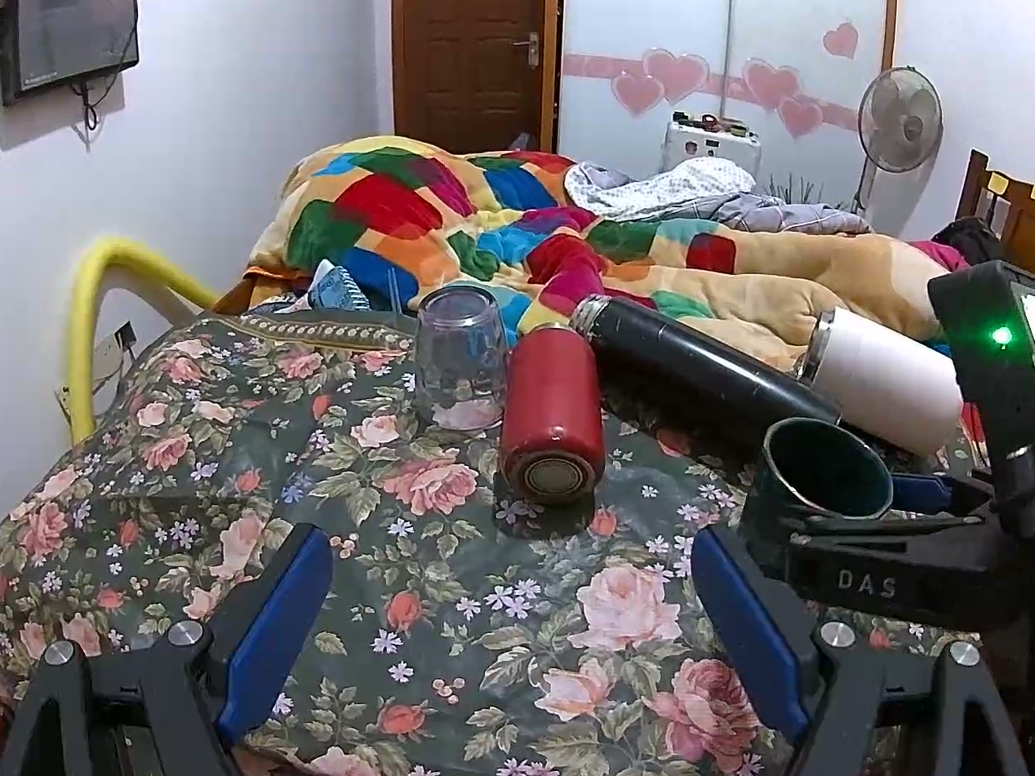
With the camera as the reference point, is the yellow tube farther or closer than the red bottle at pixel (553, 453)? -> farther
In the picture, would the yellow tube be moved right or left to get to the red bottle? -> right
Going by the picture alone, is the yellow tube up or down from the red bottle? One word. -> up
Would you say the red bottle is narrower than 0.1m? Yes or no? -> yes
